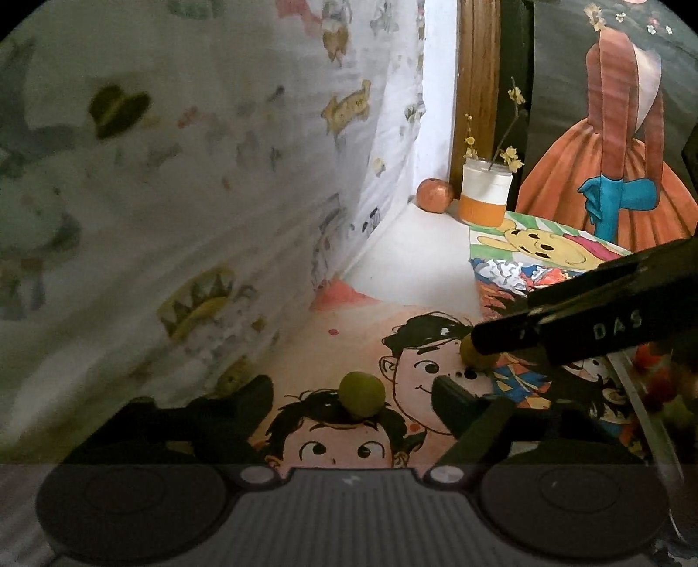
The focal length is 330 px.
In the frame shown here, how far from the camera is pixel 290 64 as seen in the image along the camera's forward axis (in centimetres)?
10.5

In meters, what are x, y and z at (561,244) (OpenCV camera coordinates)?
(0.349, -0.097, 0.450)

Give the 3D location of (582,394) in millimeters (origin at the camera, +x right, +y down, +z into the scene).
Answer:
(172, 68, 189)

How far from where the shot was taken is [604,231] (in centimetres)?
64.7

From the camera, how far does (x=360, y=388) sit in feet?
0.57

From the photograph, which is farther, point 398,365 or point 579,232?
point 579,232

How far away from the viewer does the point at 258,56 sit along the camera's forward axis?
87 millimetres

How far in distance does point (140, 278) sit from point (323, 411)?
0.13 meters

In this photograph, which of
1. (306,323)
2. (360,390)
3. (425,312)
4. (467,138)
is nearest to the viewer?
(360,390)

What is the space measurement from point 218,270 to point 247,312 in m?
0.03

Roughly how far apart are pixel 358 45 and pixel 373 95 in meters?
0.05

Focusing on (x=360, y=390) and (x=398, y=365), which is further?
(x=398, y=365)

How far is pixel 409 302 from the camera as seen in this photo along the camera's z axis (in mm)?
286

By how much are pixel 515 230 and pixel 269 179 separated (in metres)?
0.49

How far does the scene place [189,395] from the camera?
0.332 ft

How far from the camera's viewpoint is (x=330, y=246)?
0.21 meters

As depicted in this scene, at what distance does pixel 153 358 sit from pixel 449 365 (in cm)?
19.0

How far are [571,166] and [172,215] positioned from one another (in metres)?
0.86

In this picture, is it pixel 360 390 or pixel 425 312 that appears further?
pixel 425 312

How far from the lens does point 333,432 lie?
0.17 m

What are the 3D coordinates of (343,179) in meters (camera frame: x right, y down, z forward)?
(-0.005, -0.076, 0.190)

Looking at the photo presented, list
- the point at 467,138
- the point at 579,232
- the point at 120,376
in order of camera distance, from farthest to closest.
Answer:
the point at 579,232 > the point at 467,138 > the point at 120,376

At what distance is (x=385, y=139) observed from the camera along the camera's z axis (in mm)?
281
